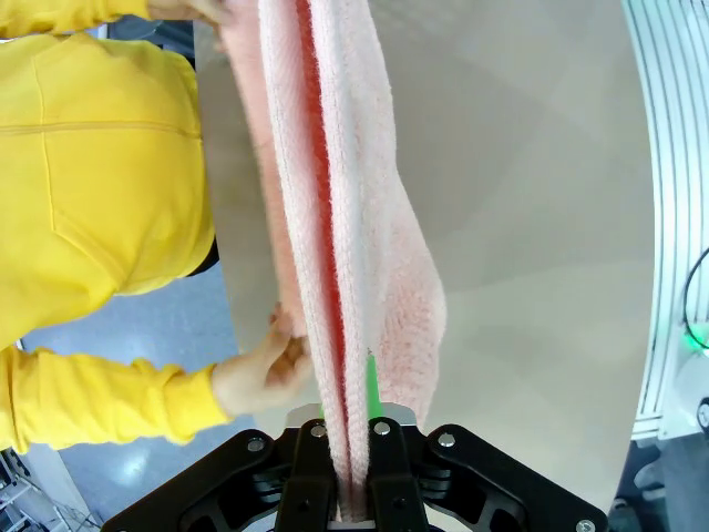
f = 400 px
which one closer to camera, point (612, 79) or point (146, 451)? point (612, 79)
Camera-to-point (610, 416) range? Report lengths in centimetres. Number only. 47.3
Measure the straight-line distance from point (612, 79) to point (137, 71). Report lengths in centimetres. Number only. 58.5
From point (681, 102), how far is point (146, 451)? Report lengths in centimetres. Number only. 270.4
